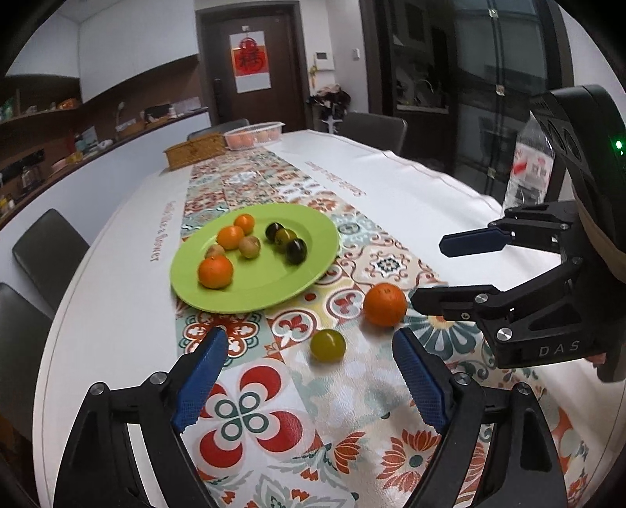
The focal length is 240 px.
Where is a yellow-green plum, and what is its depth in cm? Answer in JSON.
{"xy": [327, 345], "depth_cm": 17.8}
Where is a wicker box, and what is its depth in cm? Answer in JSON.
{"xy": [194, 154], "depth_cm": 83.1}
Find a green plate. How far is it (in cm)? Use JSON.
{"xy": [313, 254], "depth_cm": 27.7}
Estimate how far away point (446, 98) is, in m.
2.223
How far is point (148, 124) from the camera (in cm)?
136.0
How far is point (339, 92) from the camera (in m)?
1.762
